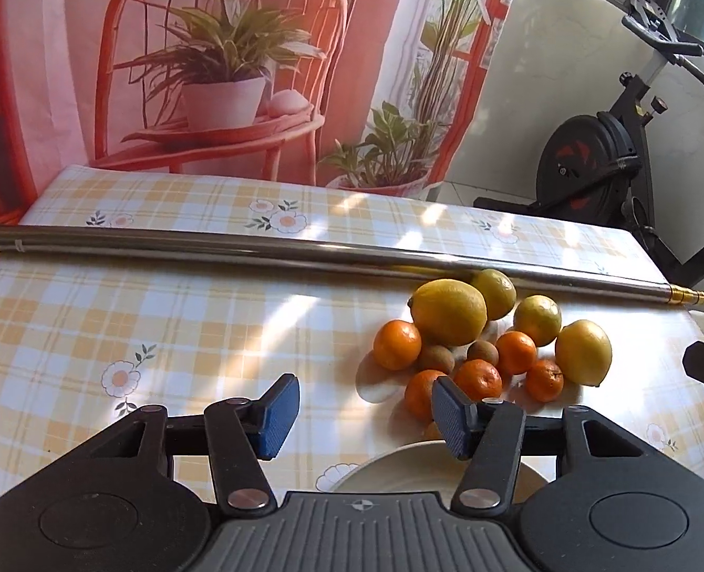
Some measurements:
Q: How far does the white plate at (397, 471) lie from the point of view of this shot in centimetres? No need to be exact.
A: 23cm
Q: How far does the point at (88, 132) lie from the point of view of this shot in centimetres? No need to be exact.
A: 44cm
Q: How far does the long steel pole at (266, 248) lie from the point of view of this shot in centimetres? No need to be exact.
A: 34cm
Q: How far does the point at (289, 273) lie from the point of view of this shot in centimetres? No need to be exact.
A: 35cm
Q: How far does the point at (425, 181) lie from the point of view of this shot in centimetres? No need to be exact.
A: 106cm
Q: How far does the point at (290, 302) lie from the point of view of this shot in centimetres? No need to be exact.
A: 33cm
Q: Does the camera see the point at (261, 63) at a greater distance than the point at (374, 391)? Write 1 for yes and 0 for no.
A: 1
